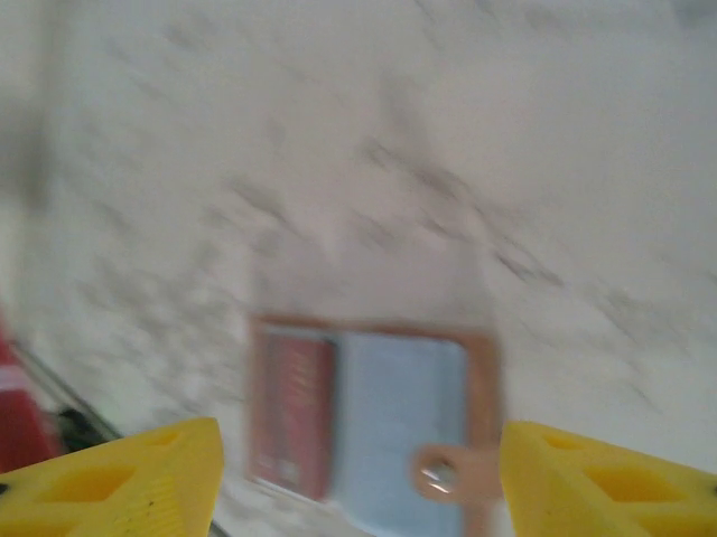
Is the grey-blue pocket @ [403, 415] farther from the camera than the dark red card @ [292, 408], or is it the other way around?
dark red card

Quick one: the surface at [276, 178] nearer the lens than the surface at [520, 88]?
No.

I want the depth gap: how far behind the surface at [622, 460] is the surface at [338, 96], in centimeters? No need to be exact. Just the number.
18

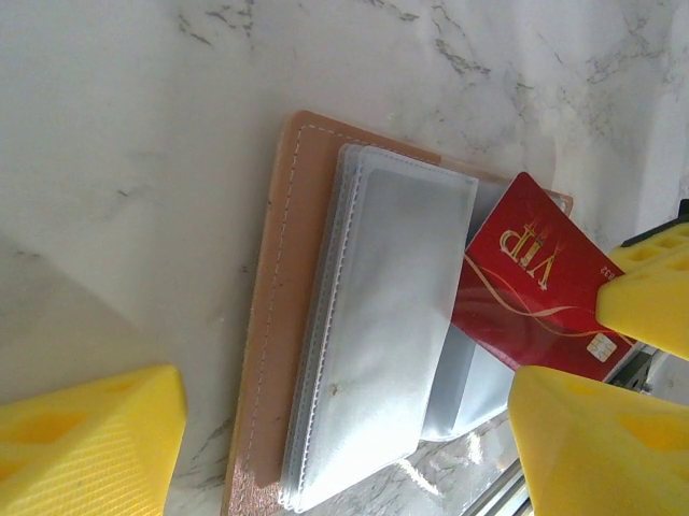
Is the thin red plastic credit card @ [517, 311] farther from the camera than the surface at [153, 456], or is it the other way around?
thin red plastic credit card @ [517, 311]

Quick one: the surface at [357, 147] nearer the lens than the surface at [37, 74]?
No.

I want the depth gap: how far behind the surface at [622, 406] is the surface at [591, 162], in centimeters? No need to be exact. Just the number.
14

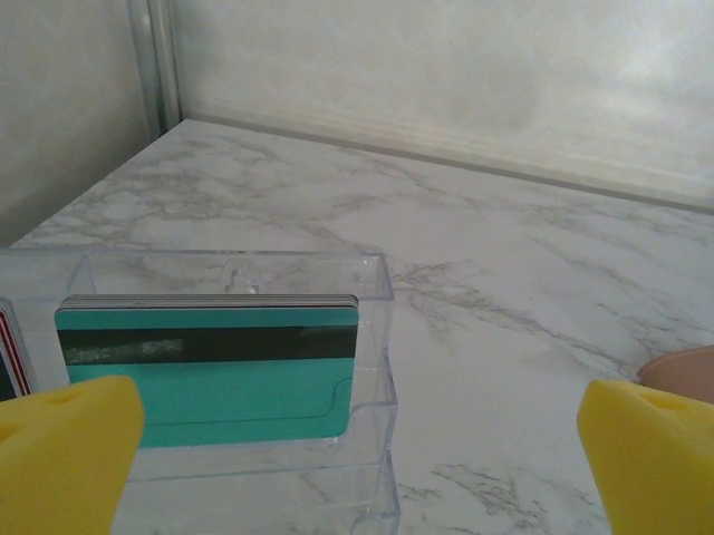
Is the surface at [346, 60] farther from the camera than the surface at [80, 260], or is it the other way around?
surface at [346, 60]

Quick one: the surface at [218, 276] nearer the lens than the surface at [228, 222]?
Yes.

